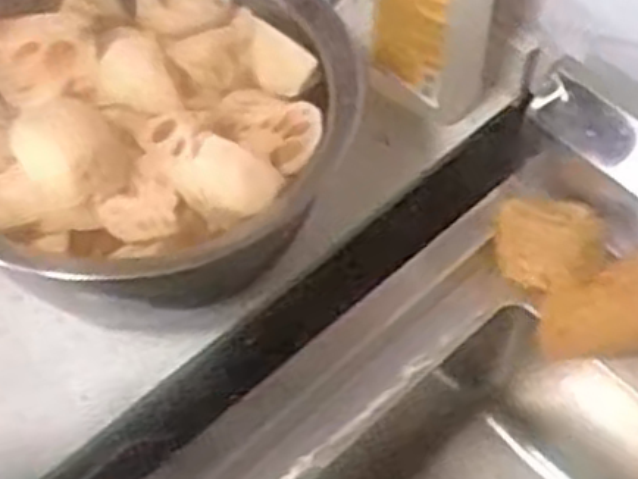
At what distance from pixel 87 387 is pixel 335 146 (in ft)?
0.79

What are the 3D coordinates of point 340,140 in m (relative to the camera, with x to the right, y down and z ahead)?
(0.014, -0.063, 0.672)

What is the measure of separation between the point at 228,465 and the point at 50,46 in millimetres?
308

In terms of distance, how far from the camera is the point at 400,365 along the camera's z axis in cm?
76.3

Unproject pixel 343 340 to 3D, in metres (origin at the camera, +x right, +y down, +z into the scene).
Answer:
(0.018, 0.073, 0.770)

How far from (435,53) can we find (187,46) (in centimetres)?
19.7

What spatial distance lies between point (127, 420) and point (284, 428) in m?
0.11

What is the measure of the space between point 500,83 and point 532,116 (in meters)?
0.09

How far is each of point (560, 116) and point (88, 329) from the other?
0.38 m

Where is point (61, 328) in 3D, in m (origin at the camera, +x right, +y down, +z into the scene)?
(-0.178, 0.061, 0.748)

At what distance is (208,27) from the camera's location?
756mm

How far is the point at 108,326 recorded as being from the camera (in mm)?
752

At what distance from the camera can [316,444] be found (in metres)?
0.74

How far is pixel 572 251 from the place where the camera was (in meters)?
0.79

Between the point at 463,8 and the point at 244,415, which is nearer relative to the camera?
the point at 244,415

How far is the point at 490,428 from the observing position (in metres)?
0.92

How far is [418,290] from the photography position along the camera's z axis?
775 mm

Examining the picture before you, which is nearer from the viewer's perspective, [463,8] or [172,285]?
[172,285]

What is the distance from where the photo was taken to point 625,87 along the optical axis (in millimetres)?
763

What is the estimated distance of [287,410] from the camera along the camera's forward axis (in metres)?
0.75
